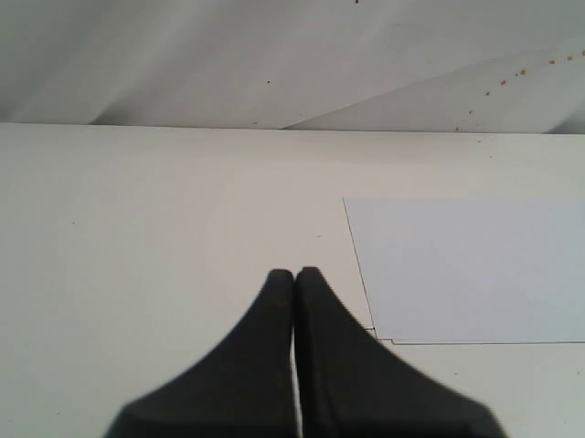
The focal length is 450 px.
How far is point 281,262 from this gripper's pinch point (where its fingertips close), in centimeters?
31.6

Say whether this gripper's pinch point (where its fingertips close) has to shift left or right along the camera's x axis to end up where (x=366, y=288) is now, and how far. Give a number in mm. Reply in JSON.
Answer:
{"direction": "right", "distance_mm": 67}

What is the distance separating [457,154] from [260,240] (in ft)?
1.168

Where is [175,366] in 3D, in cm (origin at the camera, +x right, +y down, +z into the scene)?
(-8.4, 12.4, 33.3)

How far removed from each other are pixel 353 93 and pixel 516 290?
391 millimetres

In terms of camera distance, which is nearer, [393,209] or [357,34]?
[393,209]

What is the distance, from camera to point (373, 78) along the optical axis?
26.91 inches

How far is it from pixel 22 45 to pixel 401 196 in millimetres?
561

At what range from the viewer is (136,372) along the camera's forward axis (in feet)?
1.076

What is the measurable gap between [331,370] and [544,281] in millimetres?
430

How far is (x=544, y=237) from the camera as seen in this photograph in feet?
1.597

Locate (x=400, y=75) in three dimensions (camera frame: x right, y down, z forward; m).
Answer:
(0.166, -0.187, 0.682)

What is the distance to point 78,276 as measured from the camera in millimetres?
410

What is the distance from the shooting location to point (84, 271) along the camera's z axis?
0.416 metres

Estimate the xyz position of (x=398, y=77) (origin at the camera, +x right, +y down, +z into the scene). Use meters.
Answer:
(0.162, -0.184, 0.683)

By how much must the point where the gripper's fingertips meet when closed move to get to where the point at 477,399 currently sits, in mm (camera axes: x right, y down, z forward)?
(130, 109, 200)

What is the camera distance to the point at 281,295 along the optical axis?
0.323 ft

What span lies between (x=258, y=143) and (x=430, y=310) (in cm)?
37.1

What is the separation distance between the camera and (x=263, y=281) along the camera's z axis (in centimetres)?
41.2

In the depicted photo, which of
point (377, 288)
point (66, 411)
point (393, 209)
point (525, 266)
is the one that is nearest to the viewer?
point (66, 411)

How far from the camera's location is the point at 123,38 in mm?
636

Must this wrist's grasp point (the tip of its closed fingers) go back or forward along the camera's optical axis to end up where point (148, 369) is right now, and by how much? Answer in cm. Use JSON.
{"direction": "forward", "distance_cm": 21.2}

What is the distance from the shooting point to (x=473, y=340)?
364mm

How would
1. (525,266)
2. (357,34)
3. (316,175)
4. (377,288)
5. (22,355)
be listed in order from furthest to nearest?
(357,34), (316,175), (525,266), (377,288), (22,355)

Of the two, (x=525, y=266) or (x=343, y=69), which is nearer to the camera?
(x=525, y=266)

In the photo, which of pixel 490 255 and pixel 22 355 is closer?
pixel 22 355

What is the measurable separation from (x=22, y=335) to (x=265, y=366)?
358 mm
